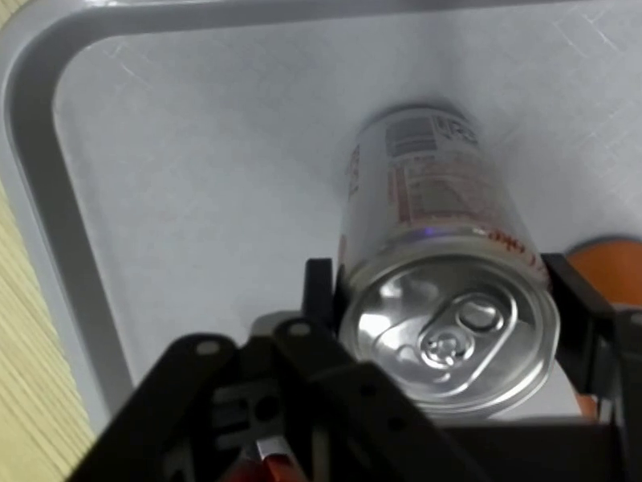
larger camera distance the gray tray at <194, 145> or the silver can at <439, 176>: the gray tray
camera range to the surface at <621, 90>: 0.209 meters
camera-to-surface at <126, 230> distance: 0.247 meters
